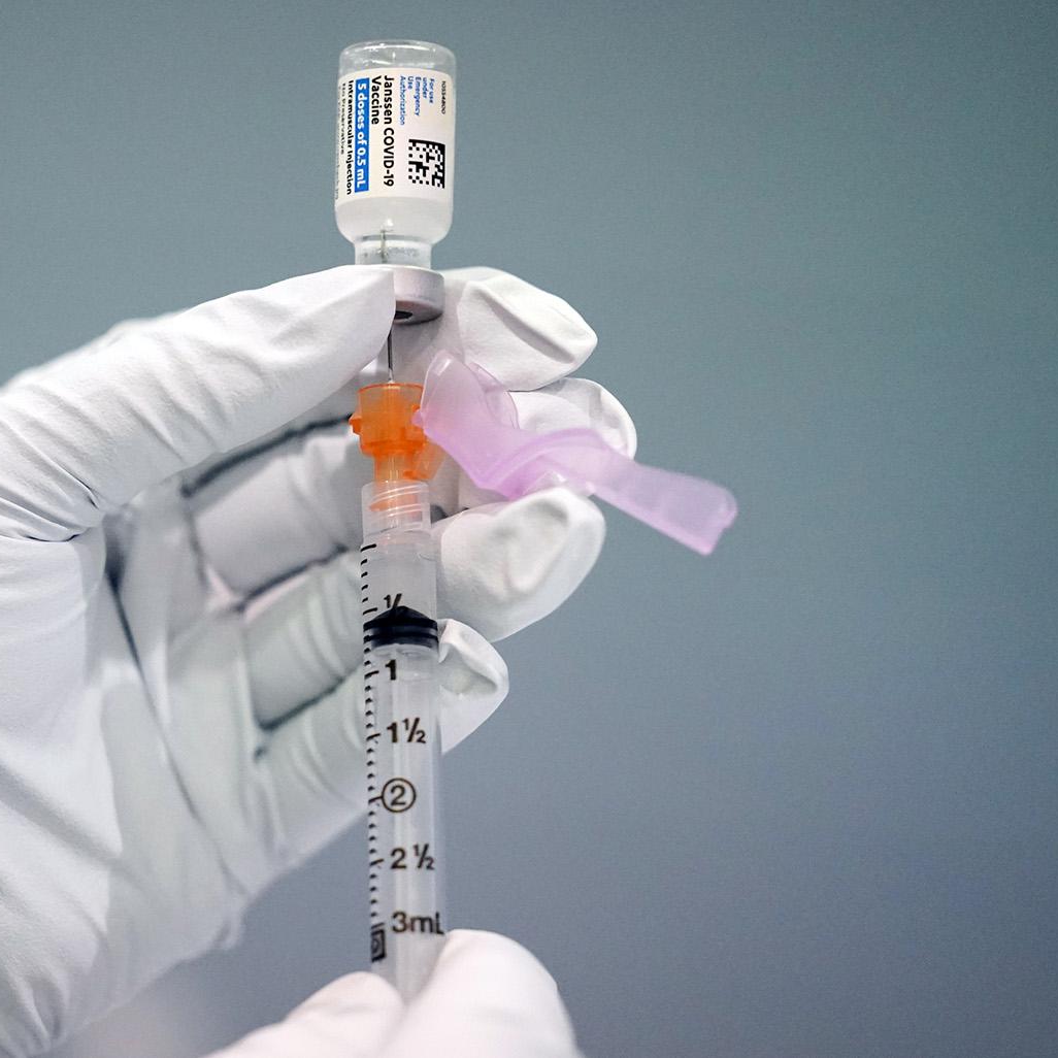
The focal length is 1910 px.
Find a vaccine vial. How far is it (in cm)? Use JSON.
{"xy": [395, 150], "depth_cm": 25.6}
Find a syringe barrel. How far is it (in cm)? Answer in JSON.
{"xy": [401, 731], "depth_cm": 24.8}
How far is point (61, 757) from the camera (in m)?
0.282
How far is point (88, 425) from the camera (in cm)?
26.8
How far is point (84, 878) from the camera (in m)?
0.283
